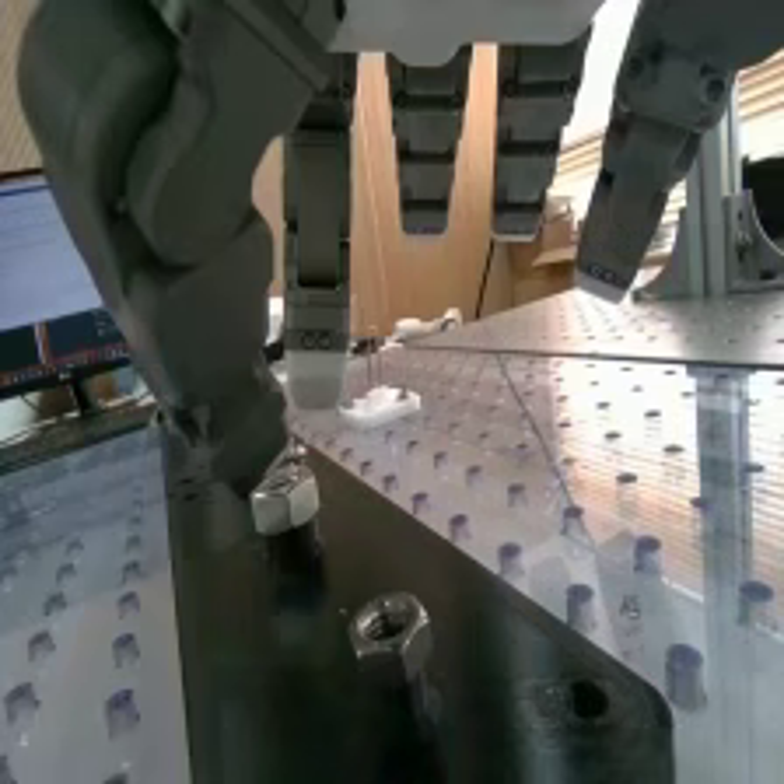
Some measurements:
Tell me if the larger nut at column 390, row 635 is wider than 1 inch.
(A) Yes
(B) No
B
